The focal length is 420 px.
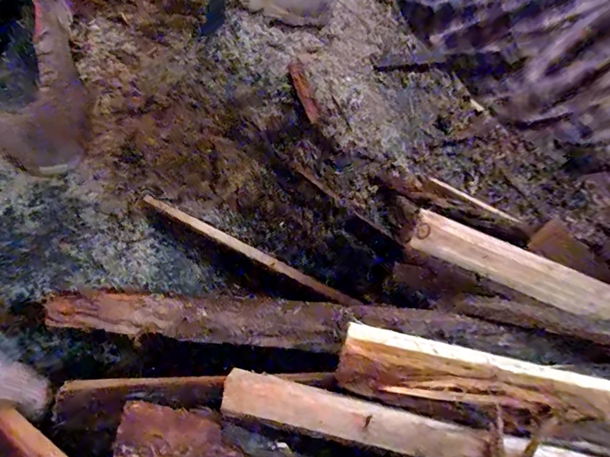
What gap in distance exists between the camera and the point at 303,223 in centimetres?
39.3

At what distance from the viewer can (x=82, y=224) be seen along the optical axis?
34.7 cm

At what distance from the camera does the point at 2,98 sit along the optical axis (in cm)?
34.8

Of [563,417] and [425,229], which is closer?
[563,417]

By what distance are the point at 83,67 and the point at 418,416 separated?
1.330ft

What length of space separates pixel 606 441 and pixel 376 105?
0.350m

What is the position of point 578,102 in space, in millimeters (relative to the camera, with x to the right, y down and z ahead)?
(133, -64, 226)

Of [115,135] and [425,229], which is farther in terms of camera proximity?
[115,135]

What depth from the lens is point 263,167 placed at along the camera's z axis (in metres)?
0.409

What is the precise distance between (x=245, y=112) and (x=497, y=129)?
0.271 meters

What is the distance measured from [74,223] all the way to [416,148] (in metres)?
0.350

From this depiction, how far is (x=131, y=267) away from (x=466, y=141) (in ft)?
1.203

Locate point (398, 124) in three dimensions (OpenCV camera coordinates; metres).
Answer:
(0.099, -0.117, 0.468)

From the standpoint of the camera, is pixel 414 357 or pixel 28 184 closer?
pixel 414 357

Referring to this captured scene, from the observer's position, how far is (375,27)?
0.516m

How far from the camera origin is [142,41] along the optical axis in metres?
0.408

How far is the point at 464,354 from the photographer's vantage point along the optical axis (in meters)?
0.211

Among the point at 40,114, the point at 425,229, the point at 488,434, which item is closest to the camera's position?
the point at 488,434

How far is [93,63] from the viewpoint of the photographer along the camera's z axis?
1.257 ft

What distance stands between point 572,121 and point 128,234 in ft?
1.055

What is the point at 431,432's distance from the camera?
0.207 meters

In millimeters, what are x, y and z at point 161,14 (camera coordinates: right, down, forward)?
(-161, -241, 428)

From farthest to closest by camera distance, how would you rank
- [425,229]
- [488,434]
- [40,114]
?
[40,114], [425,229], [488,434]
